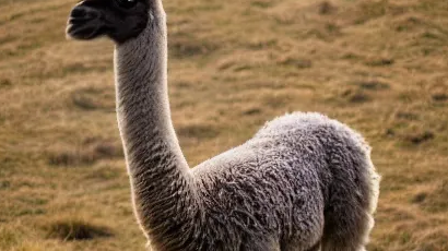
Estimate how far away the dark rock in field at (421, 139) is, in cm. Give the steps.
Edges: (406, 142), (434, 134)
Actual size ≈ 35.9 cm
Size in the image = √((434 − 406)² + (142 − 134)²) = 29 px
Focal length ≈ 730 px
Depth = focal length × actual size / size in the image = 730 × 35.9 / 29 = 903.7 cm
